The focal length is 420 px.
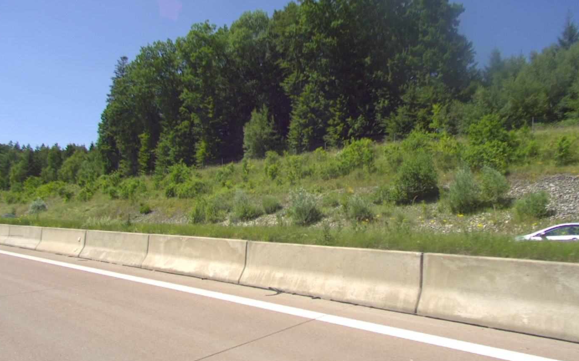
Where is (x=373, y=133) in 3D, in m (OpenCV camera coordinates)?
(12.16, -6.56, 61.61)

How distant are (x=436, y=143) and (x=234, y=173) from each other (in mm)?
29785

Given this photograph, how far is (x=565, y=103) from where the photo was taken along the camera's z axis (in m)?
51.1

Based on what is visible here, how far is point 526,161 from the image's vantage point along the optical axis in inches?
1360

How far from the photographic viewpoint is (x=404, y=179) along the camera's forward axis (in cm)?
3472

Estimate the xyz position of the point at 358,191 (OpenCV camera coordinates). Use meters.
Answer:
(6.74, 1.01, 40.92)

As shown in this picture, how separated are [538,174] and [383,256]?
31792 mm

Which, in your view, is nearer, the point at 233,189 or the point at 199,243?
the point at 199,243

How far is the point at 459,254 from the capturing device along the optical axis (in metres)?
5.74

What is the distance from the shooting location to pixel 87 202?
76019 millimetres

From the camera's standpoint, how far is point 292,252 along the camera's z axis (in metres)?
7.27

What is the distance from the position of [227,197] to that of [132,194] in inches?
822

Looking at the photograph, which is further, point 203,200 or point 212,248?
point 203,200

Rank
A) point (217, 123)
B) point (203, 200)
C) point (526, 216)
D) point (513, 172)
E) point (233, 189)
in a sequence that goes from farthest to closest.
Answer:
1. point (217, 123)
2. point (233, 189)
3. point (203, 200)
4. point (513, 172)
5. point (526, 216)

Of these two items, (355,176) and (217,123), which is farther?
(217,123)

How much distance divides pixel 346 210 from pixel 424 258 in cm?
2870

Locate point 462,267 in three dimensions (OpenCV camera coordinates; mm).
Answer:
(2255, 1108, 5472)

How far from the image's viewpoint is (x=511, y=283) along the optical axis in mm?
5108

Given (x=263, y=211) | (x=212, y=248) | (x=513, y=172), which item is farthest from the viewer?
(x=263, y=211)

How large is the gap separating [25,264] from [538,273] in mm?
11705

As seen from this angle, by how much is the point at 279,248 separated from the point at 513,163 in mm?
33692

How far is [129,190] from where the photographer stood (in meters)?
63.1

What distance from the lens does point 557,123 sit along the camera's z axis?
4996 centimetres
